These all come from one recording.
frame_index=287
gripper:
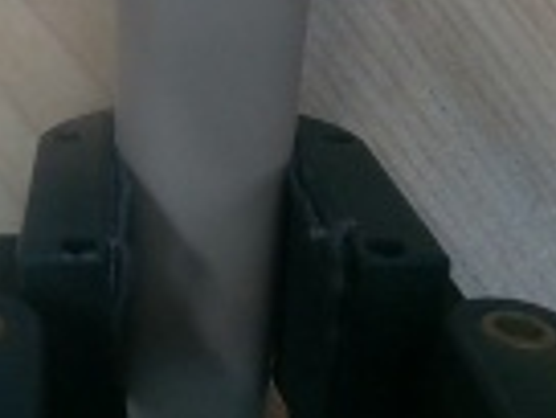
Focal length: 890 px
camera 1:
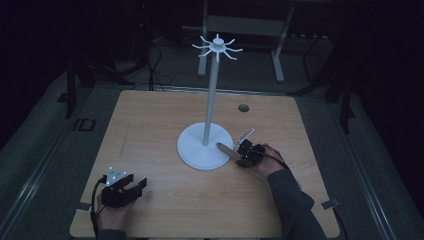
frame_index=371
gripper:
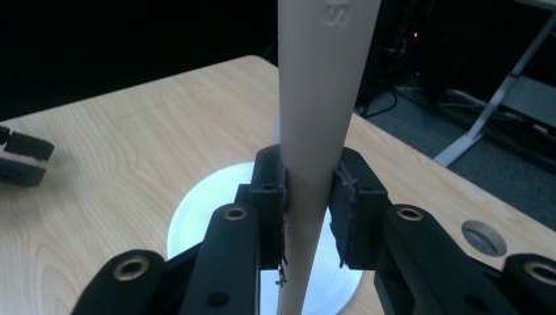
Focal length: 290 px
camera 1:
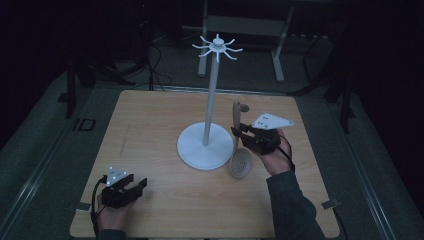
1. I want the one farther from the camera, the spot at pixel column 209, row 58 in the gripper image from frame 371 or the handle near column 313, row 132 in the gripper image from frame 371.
The spot at pixel column 209, row 58 in the gripper image from frame 371.
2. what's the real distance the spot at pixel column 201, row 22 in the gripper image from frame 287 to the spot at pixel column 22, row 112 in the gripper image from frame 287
About 4.4 centimeters.
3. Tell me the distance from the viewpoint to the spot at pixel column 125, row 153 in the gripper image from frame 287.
About 8.3 centimeters.
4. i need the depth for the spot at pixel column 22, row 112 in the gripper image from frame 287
About 10.9 centimeters.
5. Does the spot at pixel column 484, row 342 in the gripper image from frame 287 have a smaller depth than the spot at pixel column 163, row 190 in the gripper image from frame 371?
Yes.
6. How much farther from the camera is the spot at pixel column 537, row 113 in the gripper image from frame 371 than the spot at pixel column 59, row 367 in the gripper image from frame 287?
120.5 centimeters.
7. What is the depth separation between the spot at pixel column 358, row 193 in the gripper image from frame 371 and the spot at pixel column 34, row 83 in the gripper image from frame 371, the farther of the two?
About 106.0 centimeters.
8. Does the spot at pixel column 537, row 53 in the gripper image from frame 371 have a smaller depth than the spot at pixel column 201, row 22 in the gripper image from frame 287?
No.
